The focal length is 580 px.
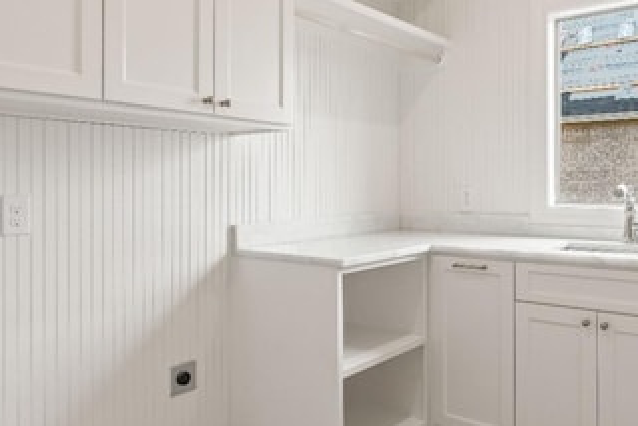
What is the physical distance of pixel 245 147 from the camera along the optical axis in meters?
2.38

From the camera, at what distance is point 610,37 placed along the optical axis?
2.49 meters

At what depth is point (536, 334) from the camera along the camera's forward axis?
215 centimetres

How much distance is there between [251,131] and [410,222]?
1229mm

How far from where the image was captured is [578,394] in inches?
81.3

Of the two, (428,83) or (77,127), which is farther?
(428,83)

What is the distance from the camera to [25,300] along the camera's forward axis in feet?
5.94

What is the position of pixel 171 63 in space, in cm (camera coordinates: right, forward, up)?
(-42, 172, 44)

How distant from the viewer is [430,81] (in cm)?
301

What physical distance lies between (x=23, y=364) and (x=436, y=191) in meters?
1.98

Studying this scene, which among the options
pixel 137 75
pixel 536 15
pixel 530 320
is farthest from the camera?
pixel 536 15

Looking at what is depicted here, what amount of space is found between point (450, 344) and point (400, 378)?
0.32 metres

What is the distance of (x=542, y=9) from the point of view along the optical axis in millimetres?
2589

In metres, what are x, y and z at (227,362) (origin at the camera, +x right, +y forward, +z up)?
(-0.35, 2.38, -0.59)

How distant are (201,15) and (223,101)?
0.87 ft

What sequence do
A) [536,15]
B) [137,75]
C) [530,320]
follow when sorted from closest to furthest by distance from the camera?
[137,75] → [530,320] → [536,15]

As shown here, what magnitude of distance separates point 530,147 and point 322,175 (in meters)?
1.01

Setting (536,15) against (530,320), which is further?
(536,15)

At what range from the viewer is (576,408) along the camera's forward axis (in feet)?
6.79

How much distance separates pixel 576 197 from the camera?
261cm

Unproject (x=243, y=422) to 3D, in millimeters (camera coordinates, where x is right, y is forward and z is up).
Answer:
(-282, 2360, -819)

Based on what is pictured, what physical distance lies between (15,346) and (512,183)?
2.11m
